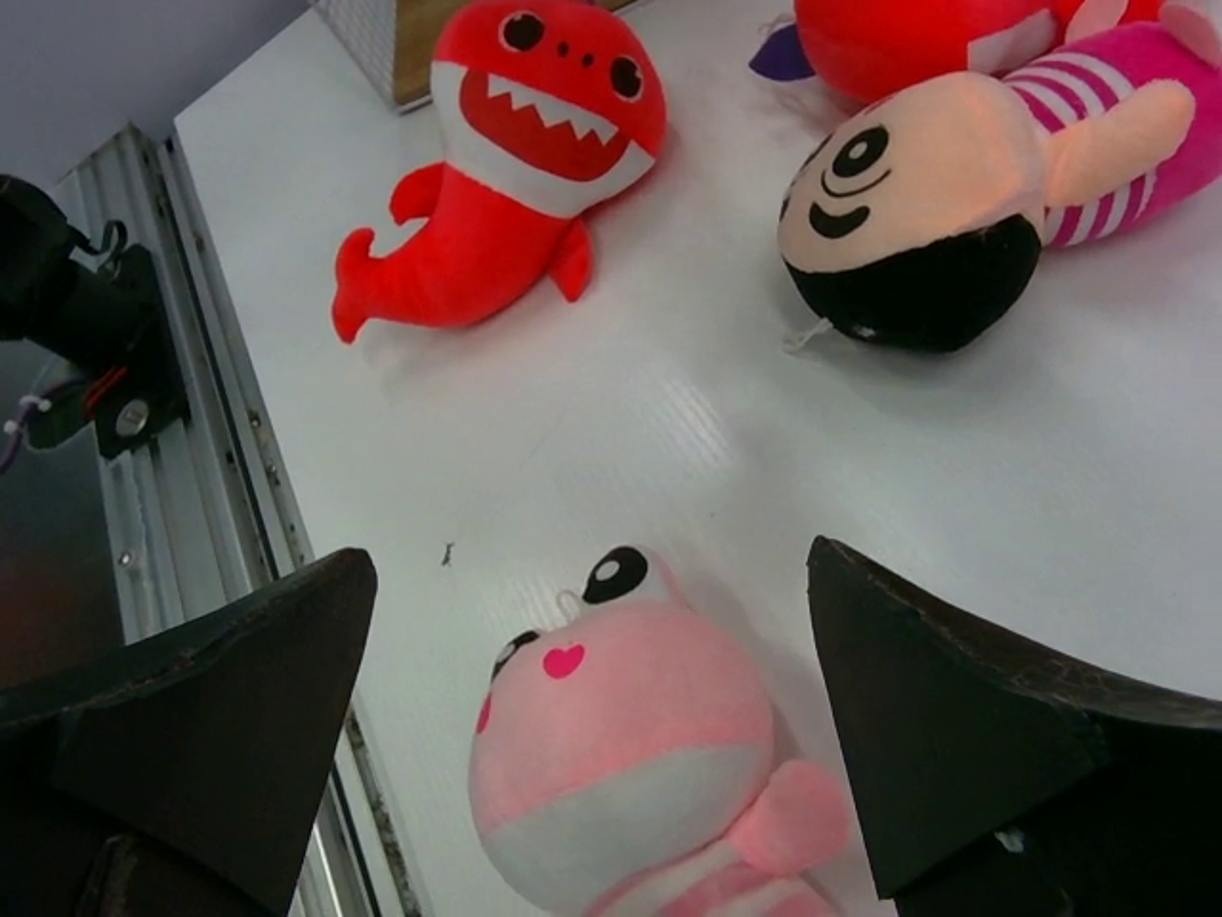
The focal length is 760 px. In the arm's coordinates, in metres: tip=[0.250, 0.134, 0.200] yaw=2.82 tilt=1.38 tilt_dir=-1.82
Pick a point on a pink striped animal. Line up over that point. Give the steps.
Pink striped animal: at (631, 767)
Going straight down, the gripper lands at: (716, 681)
Offset right in the image ~ -0.026 m
Offset up in the image ~ -0.026 m
Image right, in the arm's axes = (cos(yaw), sin(yaw)) = (cos(2.82), sin(2.82)) = (-0.949, 0.316)
Image up, in the arm's axes = (-sin(yaw), cos(yaw)) = (-0.316, -0.949)
Move = offset right * image right + offset up * image up = -0.026 * (-0.949, 0.316) + (-0.026) * (-0.316, -0.949) = (0.033, 0.016) m
New position = tip + move = (0.250, 0.134) + (0.033, 0.016) = (0.283, 0.150) m
Length of the move = sqrt(0.033**2 + 0.016**2) = 0.037 m
Lined up before moving (within 0.02 m)? 0.037 >= 0.02, so no
